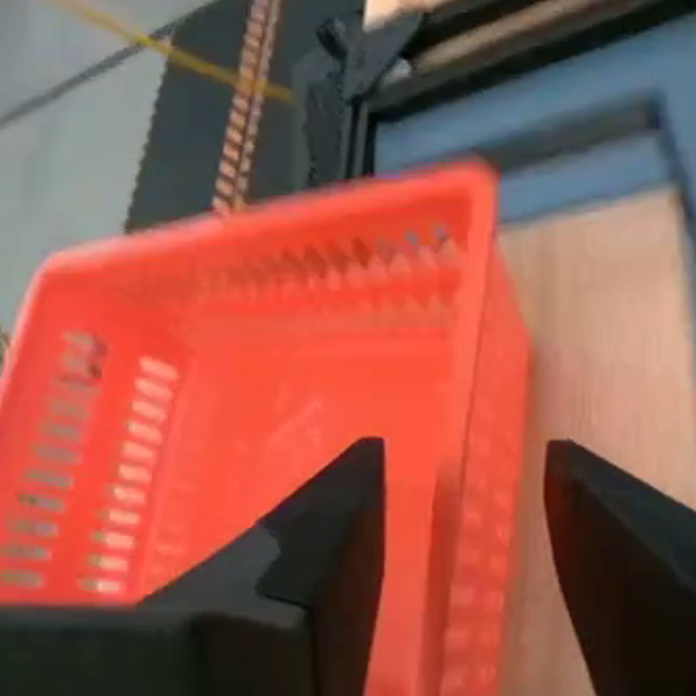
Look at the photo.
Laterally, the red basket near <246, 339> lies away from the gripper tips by 6 centimetres left.
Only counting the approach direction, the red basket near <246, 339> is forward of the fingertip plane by 11 centimetres.
